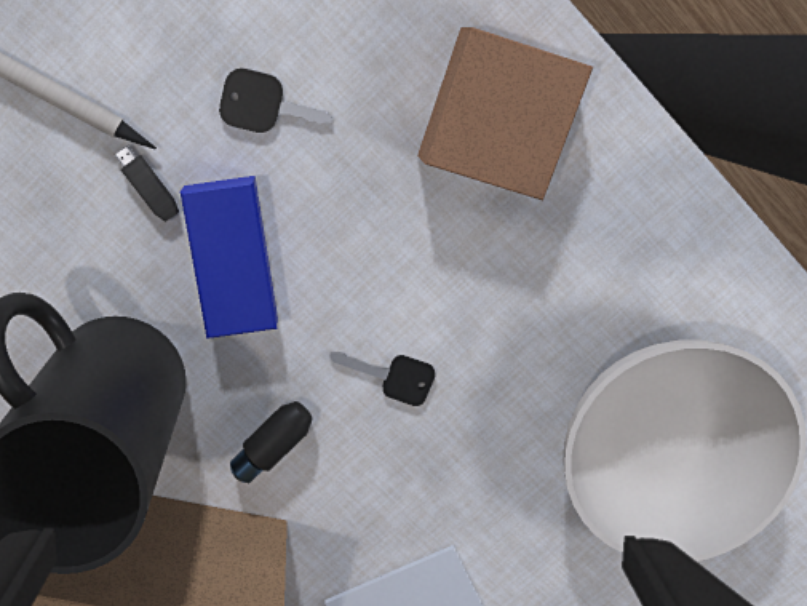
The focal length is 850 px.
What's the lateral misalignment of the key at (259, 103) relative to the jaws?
3.7 centimeters left

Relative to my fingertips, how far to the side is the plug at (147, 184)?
8.9 centimeters left

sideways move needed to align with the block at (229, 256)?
5.1 centimeters left

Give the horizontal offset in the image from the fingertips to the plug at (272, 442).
3.2 centimeters left

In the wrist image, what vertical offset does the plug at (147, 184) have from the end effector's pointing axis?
1.0 centimeters up

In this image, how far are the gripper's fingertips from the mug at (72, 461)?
30.1 centimeters

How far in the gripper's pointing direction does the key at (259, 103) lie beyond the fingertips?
28.0 centimeters

